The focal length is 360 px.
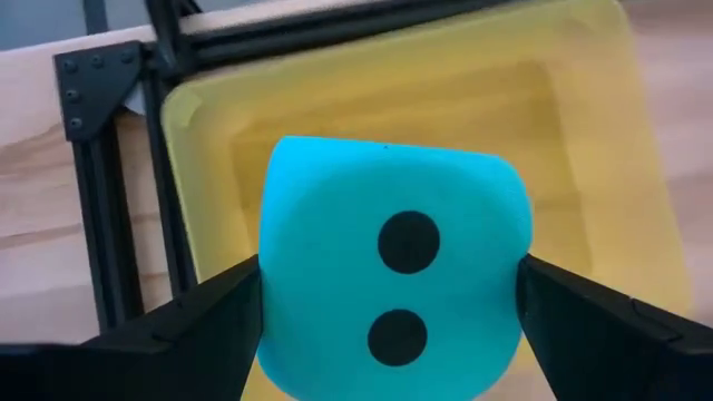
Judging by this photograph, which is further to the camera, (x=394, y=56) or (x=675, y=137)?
(x=675, y=137)

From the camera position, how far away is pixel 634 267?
9.80 inches

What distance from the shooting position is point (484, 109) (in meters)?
0.25

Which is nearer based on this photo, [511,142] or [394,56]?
[394,56]

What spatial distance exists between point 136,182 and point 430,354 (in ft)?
0.83

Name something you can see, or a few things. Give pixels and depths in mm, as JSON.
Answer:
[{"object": "teal die", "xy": [390, 279], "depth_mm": 94}]

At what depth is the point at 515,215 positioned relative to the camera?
0.312 ft

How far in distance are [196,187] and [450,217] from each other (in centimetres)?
17.1

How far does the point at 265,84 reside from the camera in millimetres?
212

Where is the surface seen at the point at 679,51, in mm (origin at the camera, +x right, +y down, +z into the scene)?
(222, -106, 249)

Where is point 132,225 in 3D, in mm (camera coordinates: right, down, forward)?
(-166, 16, 262)

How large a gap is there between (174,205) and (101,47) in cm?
11.6

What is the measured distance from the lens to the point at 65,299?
10.36 inches

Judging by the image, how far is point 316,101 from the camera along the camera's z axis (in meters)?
0.24

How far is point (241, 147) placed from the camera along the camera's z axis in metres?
0.26

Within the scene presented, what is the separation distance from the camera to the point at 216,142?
9.80 inches

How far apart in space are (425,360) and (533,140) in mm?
206
